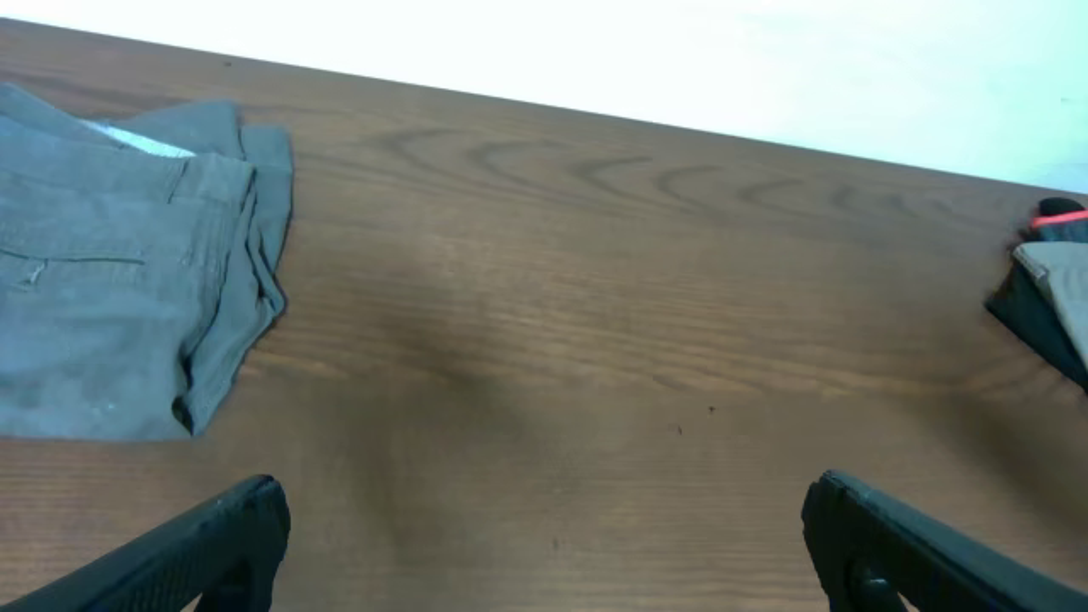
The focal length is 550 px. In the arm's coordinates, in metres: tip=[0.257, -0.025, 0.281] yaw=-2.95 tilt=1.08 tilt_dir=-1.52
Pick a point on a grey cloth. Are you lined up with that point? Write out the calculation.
Grey cloth: pixel (141, 235)
Where the gripper would land if it went straight down: below the picture
Error right in the picture ≈ -0.231 m
Error up in the picture ≈ 0.239 m
Picture right, in the arm's axes = (cos(yaw), sin(yaw)) = (cos(-2.95), sin(-2.95)) = (-0.982, -0.190)
Picture up, in the arm's axes = (-sin(yaw), cos(yaw)) = (0.190, -0.982)
Move = error right · picture right + error up · picture up = -0.231 · (-0.982, -0.190) + 0.239 · (0.190, -0.982) = (0.272, -0.191) m
Goal = tip + move = (0.257, -0.025) + (0.272, -0.191) = (0.529, -0.216) m
Length of the move = √(0.272² + (-0.191)²) = 0.332 m
Lined up (within 0.02 m)? 0.332 ≥ 0.02, so no
